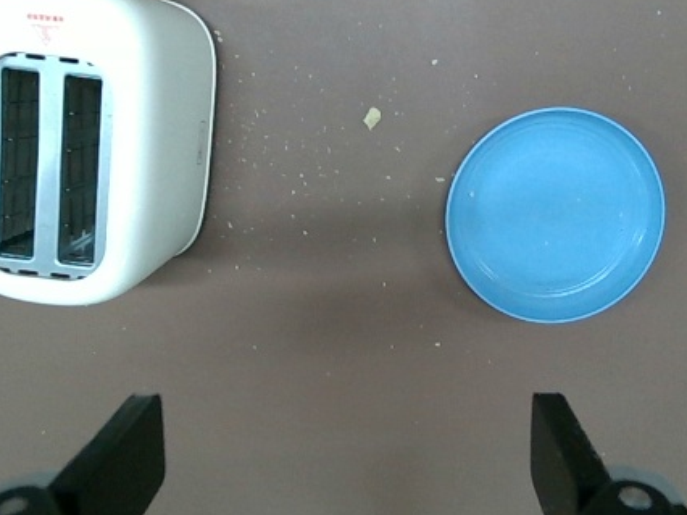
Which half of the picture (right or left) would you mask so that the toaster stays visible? right
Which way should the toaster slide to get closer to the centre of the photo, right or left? right
